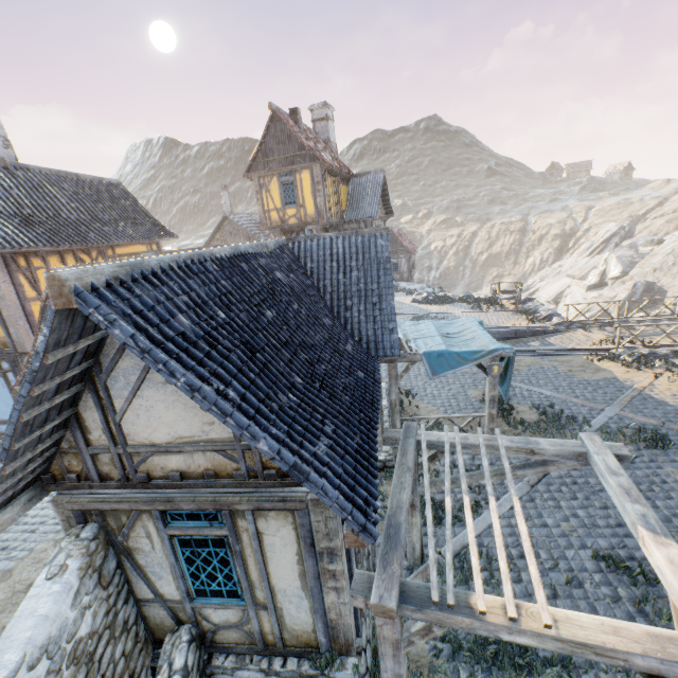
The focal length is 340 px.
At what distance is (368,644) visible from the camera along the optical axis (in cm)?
536

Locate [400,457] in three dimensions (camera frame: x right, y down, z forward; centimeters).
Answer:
(97, 185, 531)

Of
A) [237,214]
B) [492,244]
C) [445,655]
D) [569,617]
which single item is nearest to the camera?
[569,617]

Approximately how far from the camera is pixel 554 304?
44688mm

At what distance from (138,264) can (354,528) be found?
3.74 meters

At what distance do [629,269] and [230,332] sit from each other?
1883 inches

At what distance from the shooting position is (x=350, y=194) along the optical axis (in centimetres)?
2327

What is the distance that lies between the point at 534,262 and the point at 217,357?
65.6m

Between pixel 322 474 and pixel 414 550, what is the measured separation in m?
4.37

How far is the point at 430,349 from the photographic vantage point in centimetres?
945

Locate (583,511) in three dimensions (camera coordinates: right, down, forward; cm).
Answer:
(549, 387, 762)

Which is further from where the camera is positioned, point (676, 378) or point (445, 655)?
point (676, 378)

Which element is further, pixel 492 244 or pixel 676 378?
pixel 492 244

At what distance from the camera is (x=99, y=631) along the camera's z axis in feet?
14.3

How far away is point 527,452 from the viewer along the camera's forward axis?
212 inches

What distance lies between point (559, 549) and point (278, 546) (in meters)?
5.91

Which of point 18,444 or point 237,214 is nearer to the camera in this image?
point 18,444

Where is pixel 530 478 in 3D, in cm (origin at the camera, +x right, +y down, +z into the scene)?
(489, 356, 866)

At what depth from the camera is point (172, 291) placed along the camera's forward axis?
4.09m

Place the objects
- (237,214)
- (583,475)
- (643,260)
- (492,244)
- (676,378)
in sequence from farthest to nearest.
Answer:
(492,244)
(643,260)
(237,214)
(676,378)
(583,475)

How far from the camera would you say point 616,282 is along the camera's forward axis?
38062mm

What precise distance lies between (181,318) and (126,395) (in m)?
1.40

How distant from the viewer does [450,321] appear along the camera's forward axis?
39.3 ft
